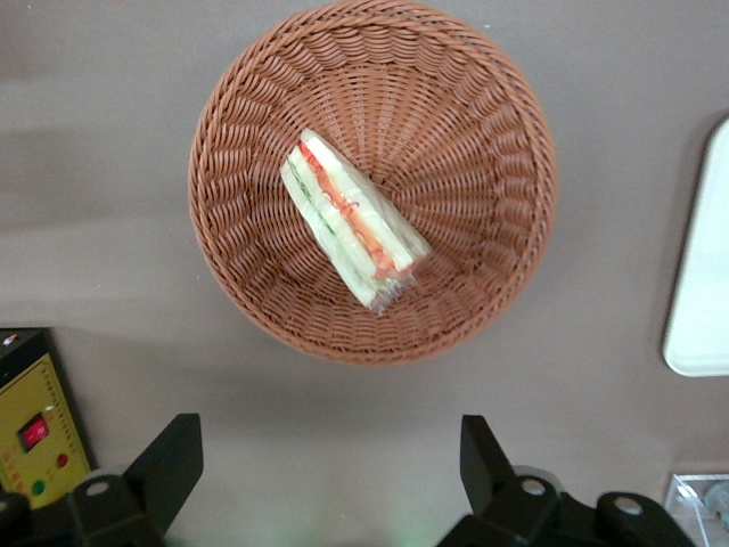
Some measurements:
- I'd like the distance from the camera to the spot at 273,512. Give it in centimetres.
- 56.8 centimetres
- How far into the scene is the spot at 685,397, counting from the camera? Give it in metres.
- 0.483 metres
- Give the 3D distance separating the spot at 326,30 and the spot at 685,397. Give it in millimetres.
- 517 millimetres
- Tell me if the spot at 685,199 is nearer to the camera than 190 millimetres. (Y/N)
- N
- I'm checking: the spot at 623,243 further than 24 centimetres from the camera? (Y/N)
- Y
